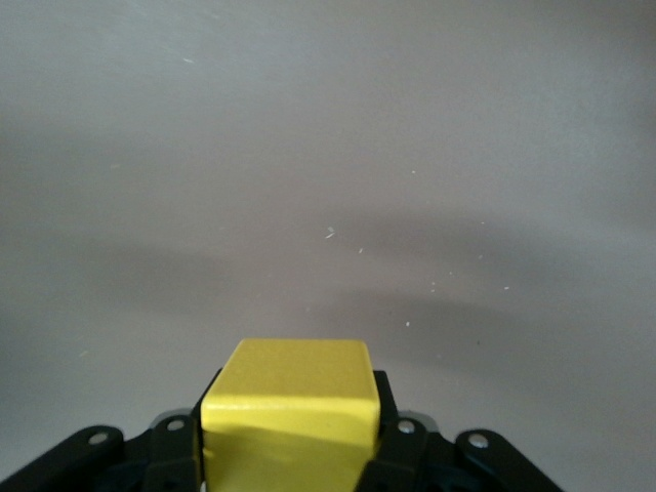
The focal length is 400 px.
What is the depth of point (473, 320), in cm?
32.2
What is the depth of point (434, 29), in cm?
26.5
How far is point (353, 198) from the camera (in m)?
0.298
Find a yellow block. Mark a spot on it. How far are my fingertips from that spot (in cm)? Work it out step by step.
Where the fingertips would meet: pixel (304, 392), depth ≈ 16.4 cm
Yellow block: pixel (290, 410), depth ≈ 11.1 cm
Forward = object depth − fingertip depth = 11.1 − 16.4 = -5.3 cm
Right of the fingertips ≈ 0.0 cm
Down from the fingertips ≈ -1.4 cm
Distance = √(forward² + right² + down²) = √((-5.3)² + 0.0² + (-1.4)²) = 5.5 cm
